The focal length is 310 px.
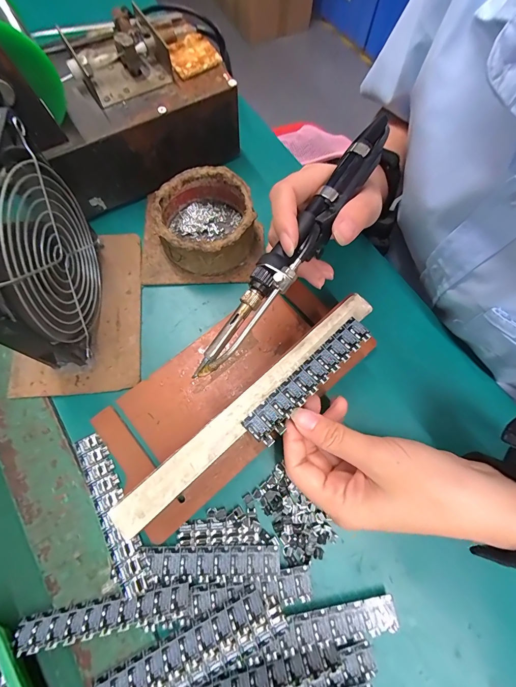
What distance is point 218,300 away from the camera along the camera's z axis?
0.896 feet

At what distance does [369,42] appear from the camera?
148.7cm

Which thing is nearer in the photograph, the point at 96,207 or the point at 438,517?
the point at 438,517

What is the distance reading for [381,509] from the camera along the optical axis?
0.170 m

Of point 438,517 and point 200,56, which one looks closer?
point 438,517

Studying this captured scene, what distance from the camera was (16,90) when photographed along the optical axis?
0.194 m

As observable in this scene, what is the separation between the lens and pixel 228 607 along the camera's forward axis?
195mm

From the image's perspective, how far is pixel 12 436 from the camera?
9.15 inches

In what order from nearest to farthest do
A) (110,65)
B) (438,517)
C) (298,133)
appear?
(438,517) → (110,65) → (298,133)

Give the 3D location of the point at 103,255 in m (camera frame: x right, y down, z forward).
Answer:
(-0.139, -0.079, 0.281)

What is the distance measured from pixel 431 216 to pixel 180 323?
0.691 ft

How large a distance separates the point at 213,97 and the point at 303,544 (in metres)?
0.349

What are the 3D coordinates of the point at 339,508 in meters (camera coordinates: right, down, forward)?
(0.046, 0.094, 0.178)

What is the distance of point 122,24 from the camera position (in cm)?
25.0

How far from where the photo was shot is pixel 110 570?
0.205 m

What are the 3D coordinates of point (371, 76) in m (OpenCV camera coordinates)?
(0.119, -0.280, 0.328)

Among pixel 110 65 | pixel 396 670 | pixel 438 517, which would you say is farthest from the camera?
pixel 110 65

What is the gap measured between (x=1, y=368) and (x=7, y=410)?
35mm

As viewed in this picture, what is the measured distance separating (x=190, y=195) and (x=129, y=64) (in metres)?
0.103

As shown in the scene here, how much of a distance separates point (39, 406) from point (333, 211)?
25.5cm

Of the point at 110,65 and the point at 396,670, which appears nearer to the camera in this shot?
the point at 396,670

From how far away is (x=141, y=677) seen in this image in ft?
0.601

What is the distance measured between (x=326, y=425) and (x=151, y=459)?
12.7cm
